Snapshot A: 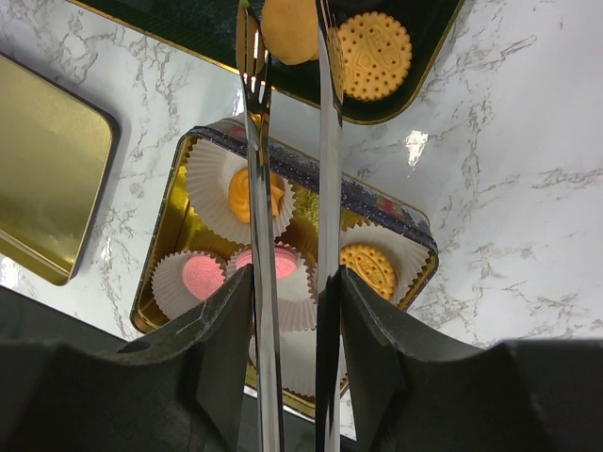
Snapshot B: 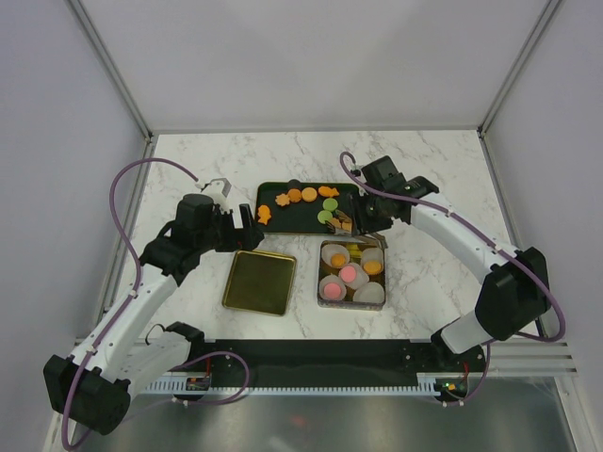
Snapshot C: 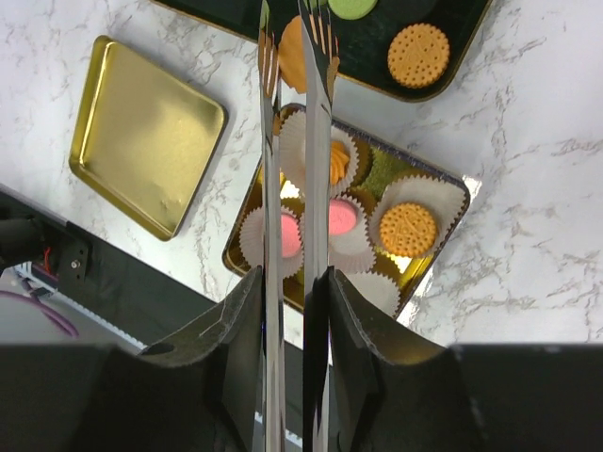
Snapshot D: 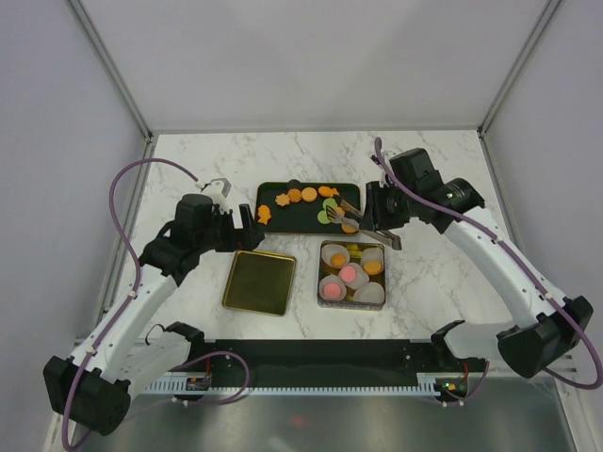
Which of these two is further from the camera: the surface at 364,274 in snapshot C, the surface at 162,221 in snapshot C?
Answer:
The surface at 162,221 in snapshot C.
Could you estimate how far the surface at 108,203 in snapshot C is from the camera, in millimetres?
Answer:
467 mm.
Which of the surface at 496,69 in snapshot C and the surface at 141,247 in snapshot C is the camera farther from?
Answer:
The surface at 141,247 in snapshot C.
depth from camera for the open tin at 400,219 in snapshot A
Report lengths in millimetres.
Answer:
220 mm.
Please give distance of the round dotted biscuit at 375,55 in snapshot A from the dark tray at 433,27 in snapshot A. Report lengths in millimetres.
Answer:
34 mm.
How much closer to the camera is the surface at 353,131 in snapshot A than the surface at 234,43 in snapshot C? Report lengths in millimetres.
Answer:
114 mm.
